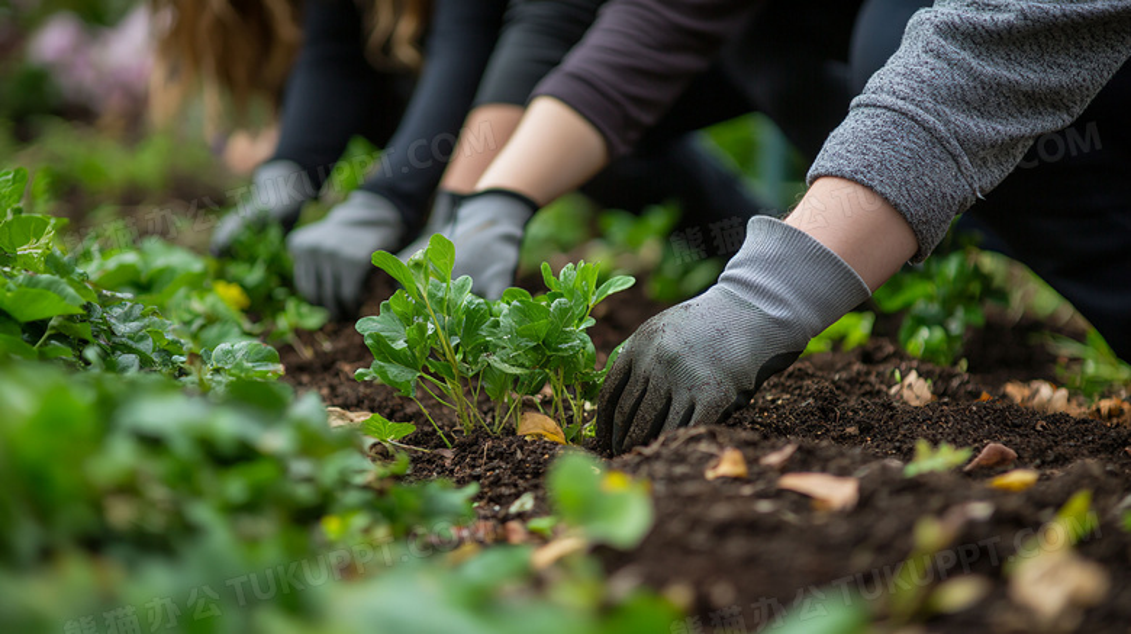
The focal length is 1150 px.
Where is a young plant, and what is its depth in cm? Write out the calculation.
Location: (485, 340)
Endpoints: (357, 325), (595, 351)
Size in pixels = sqrt((595 - 357)**2 + (351 - 325)**2) = 239 px
True size ~ 15.3 cm
Distance from the camera = focal length * true size / size in pixels = 1150 * 15.3 / 239 = 73.6 cm
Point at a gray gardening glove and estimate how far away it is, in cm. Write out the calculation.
Location: (725, 335)
Endpoints: (598, 437), (835, 254)
Size in pixels = sqrt((835 - 598)**2 + (437 - 254)**2) = 299 px
True size ~ 19.8 cm
Distance from the camera = focal length * true size / size in pixels = 1150 * 19.8 / 299 = 76.2 cm
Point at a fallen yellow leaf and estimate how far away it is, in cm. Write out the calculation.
Location: (1059, 586)
Endpoints: (1009, 588), (1109, 585)
Size in pixels = sqrt((1109 - 1009)**2 + (588 - 585)**2) = 100 px
True size ~ 4.3 cm
Distance from the camera = focal length * true size / size in pixels = 1150 * 4.3 / 100 = 49.5 cm
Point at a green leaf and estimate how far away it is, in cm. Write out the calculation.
Location: (599, 501)
Endpoints: (550, 469), (647, 531)
Size in pixels = sqrt((647 - 550)**2 + (531 - 469)**2) = 115 px
True size ~ 4.8 cm
Distance from the camera = focal length * true size / size in pixels = 1150 * 4.8 / 115 = 48.0 cm
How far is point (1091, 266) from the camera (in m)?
0.93
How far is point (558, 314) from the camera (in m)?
0.71
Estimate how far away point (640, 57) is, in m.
1.01
